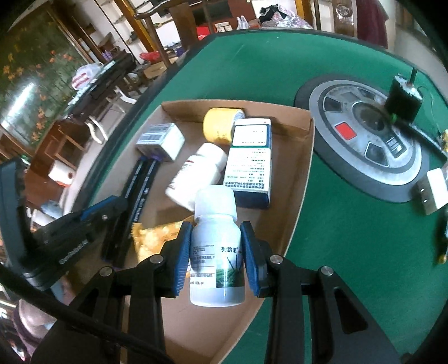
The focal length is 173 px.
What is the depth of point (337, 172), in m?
0.141
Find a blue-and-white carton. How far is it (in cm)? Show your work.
Location: (250, 159)
Edge pixels: (227, 162), (272, 163)
Size in the image = sqrt((272 - 227)^2 + (163 - 162)^2) = 45 px
True size: about 3.6 cm
Distance = focal length * true size / size in the image = 173 * 3.6 / 45 = 13.8 cm
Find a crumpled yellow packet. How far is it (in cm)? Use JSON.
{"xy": [157, 238], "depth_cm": 13.7}
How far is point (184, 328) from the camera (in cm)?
11.6
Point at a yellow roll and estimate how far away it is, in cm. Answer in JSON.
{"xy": [220, 126], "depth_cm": 15.6}
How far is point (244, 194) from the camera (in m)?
0.131
